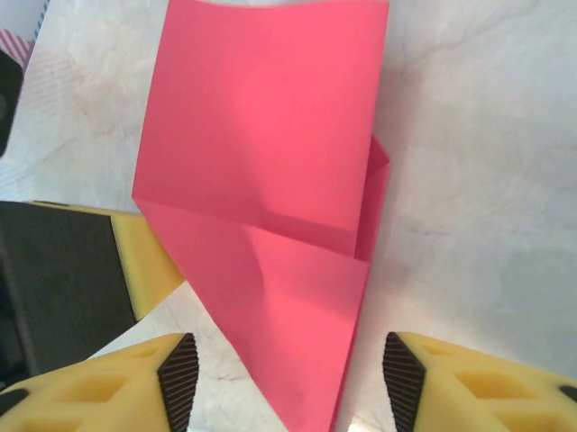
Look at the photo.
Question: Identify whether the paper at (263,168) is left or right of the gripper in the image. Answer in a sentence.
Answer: From the hand's current position, the paper at (263,168) is to the left.

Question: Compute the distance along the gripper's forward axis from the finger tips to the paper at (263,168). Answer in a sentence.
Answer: The gripper's remaining advance to be level with the paper at (263,168) is 0.072 m.

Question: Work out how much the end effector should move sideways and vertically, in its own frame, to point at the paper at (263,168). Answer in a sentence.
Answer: In gripper coordinates, pointing the fingers straight at the paper at (263,168) calls for a shift of 0.010 m to the left and 0.026 m up.

